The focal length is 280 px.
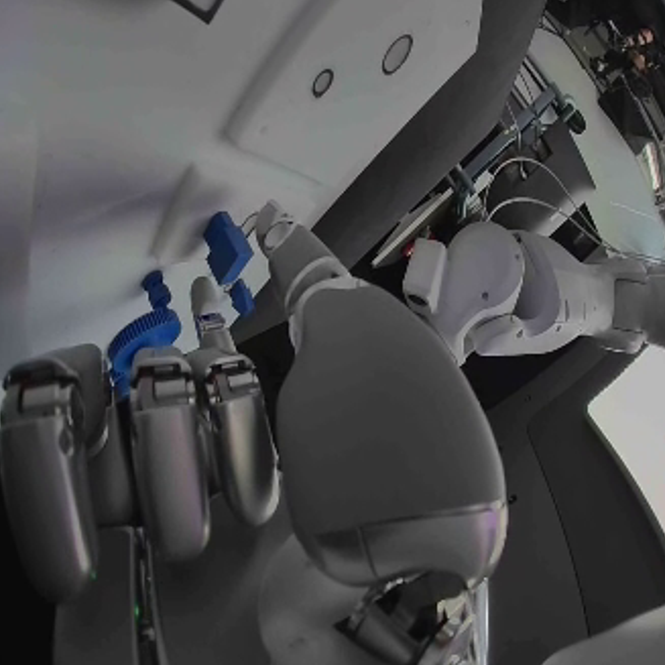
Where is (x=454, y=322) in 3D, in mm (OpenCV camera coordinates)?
(109, -7, 233)

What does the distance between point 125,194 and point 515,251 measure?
0.283 meters

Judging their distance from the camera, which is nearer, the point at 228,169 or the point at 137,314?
the point at 228,169

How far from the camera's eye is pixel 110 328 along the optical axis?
13.9 cm

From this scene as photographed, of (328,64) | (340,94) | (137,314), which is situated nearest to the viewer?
(328,64)

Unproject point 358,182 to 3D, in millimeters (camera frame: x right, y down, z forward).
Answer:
(29, -121, 261)

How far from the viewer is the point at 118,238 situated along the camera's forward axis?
95mm

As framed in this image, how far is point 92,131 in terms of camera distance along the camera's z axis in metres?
0.052

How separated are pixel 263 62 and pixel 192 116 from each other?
3.3 centimetres

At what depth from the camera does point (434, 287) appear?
0.225 metres

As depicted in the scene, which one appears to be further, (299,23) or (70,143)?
(299,23)

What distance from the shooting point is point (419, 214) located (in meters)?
1.535

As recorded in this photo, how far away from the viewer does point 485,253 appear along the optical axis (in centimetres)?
22.3

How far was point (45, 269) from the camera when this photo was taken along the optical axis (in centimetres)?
6.6

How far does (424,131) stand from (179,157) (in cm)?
26.7

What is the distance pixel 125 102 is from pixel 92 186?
28 millimetres

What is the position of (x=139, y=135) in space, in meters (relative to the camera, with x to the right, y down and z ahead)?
(-0.064, -0.055, 0.068)

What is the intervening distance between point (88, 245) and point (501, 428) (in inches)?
128.11

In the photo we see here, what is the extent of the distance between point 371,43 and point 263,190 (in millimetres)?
87

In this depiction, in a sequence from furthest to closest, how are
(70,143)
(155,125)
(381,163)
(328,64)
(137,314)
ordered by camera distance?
(381,163), (137,314), (328,64), (155,125), (70,143)

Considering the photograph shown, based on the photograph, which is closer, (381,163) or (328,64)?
(328,64)

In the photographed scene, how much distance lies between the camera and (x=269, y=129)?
0.106 metres

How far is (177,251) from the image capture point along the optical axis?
127mm
